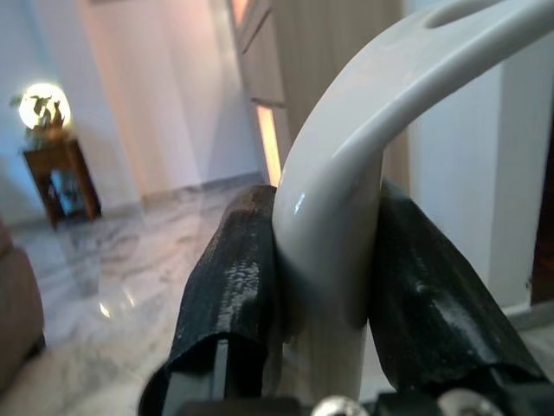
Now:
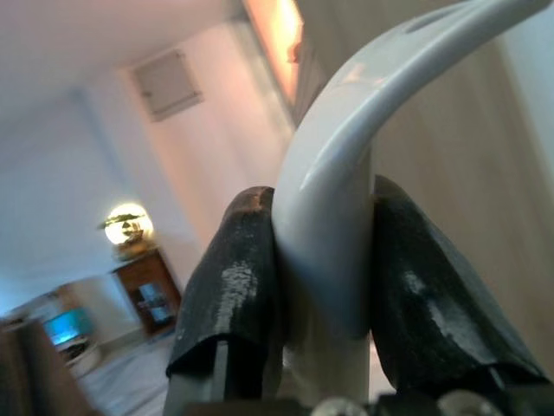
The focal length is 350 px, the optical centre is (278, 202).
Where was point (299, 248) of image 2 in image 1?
moved
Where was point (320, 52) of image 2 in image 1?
out of view
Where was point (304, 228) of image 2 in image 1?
moved
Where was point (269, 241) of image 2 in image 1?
on the gripper
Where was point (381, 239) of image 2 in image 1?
on the gripper
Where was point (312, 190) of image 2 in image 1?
moved
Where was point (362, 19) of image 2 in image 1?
out of view
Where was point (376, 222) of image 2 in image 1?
on the gripper
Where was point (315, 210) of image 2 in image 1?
moved
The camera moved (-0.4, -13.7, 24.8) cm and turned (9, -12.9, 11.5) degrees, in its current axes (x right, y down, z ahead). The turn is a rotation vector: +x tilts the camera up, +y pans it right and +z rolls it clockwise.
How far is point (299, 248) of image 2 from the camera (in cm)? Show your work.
In image 1: it moved, so can't triangulate
Depth by eye: about 6.4 cm
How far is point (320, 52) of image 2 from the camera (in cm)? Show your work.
In image 1: out of view, so can't triangulate
Depth by eye: about 88.0 cm
